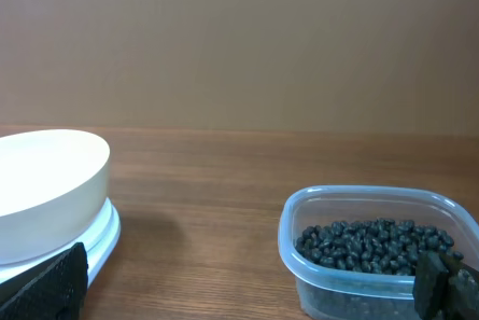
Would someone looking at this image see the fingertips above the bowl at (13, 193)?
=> No.
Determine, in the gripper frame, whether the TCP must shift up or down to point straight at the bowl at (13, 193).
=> Down.
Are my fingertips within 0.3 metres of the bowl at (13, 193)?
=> No.
